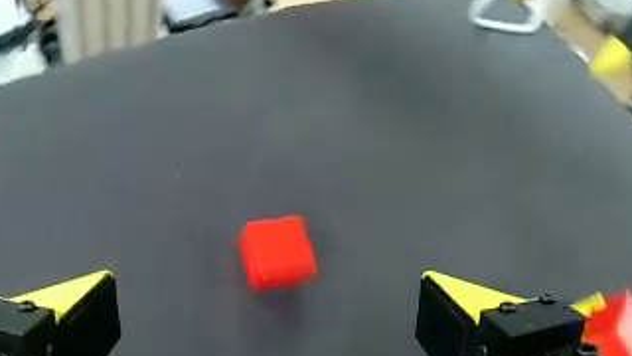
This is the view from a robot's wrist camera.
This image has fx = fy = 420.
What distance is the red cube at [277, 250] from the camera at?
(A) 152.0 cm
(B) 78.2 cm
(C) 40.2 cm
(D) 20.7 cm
D
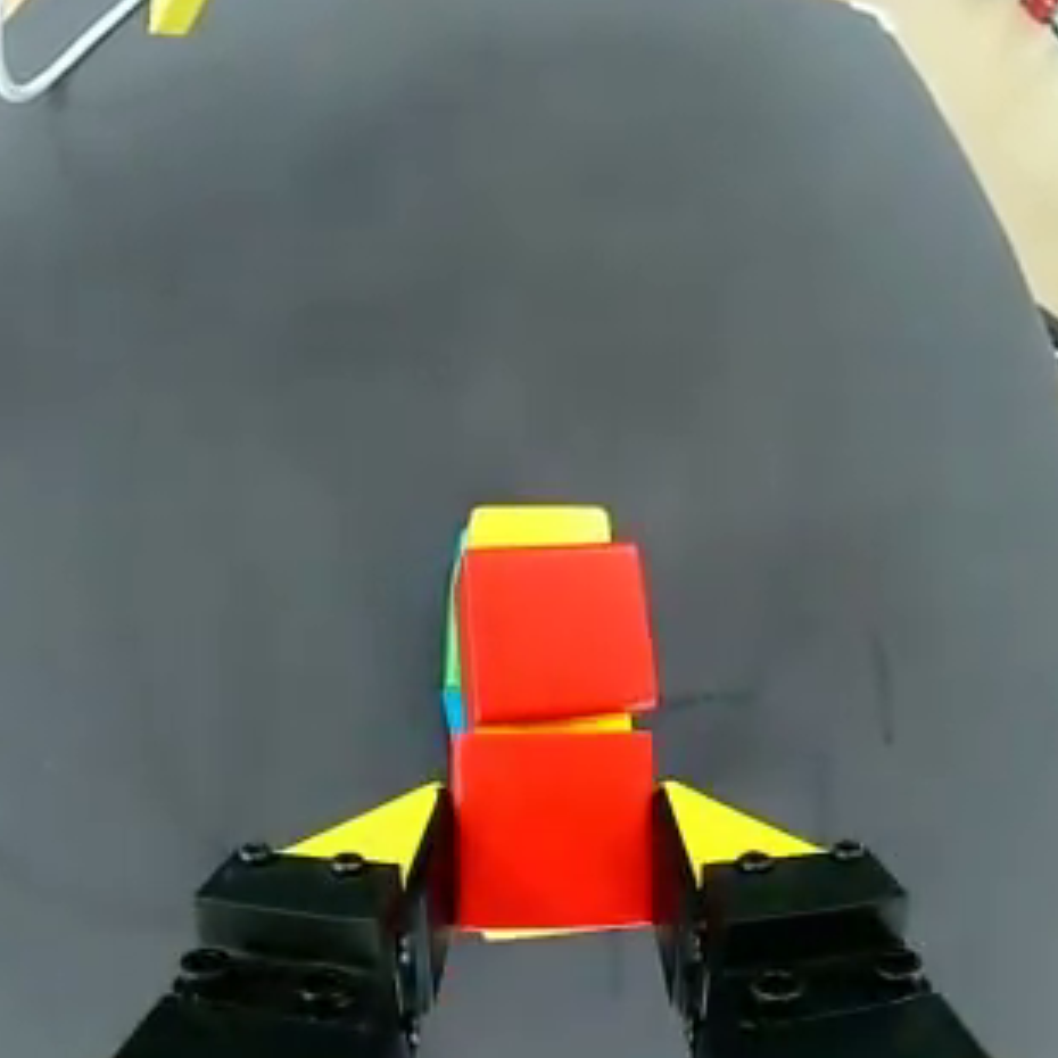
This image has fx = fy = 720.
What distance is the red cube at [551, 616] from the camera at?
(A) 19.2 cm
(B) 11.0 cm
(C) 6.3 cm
B
